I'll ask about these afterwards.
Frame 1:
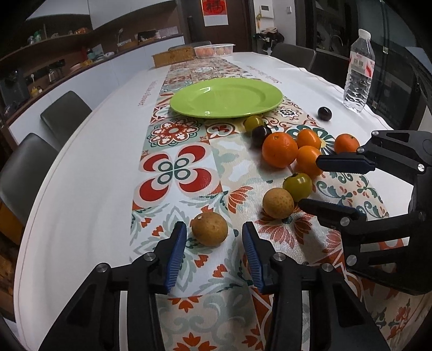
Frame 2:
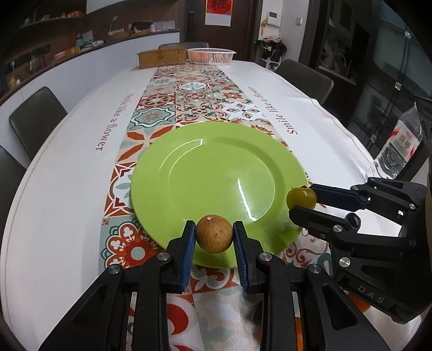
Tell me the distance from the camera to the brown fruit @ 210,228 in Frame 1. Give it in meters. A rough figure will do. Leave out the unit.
0.12
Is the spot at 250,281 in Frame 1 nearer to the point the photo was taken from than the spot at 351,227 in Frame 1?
no
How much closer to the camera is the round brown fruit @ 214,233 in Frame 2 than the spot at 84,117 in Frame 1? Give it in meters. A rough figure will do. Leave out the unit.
0.67
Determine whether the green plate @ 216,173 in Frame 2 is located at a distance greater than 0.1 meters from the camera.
yes
